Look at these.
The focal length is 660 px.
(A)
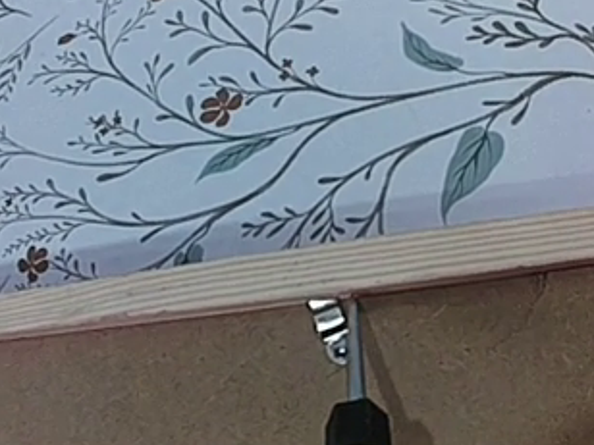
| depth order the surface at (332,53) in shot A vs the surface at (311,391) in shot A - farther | surface at (332,53) in shot A |
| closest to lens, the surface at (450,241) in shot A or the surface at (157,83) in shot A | surface at (450,241) in shot A |
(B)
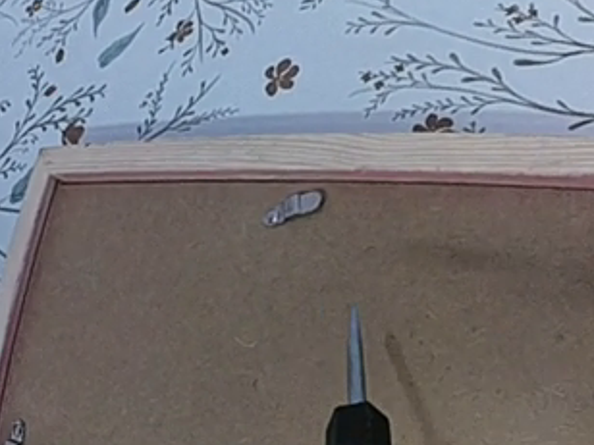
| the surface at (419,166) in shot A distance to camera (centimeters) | 20 |
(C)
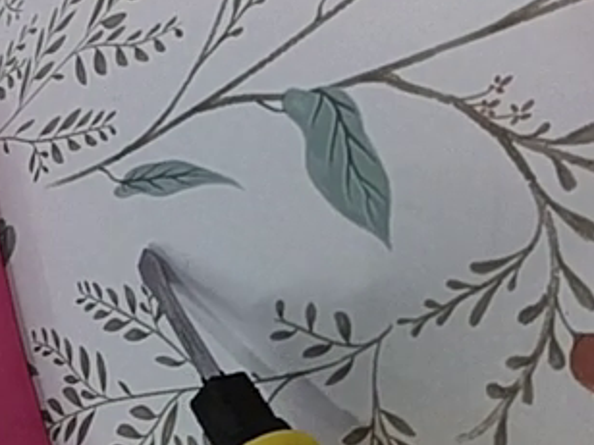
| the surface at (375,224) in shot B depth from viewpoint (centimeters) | 21 |
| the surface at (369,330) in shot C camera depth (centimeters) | 12 |
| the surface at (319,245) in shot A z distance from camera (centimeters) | 19 |
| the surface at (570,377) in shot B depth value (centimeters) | 17 |
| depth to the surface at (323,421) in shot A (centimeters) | 17 |
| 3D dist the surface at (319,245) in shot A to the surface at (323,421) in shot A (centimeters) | 5 |
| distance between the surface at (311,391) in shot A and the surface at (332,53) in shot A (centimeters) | 12 |
